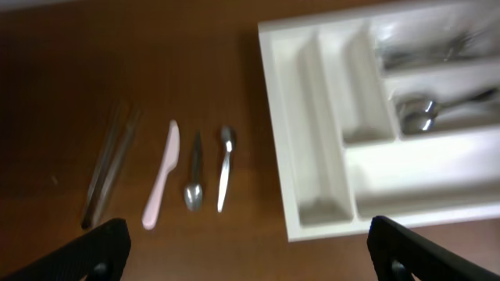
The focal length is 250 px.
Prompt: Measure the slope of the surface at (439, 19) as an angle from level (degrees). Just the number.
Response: 84

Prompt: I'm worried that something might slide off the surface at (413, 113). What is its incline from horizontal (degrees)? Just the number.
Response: 7

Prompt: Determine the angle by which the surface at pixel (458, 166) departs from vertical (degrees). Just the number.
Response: 88

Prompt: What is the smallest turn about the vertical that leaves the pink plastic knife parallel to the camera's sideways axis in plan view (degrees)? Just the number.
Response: 78

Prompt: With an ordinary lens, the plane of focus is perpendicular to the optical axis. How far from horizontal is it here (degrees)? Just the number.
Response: 15

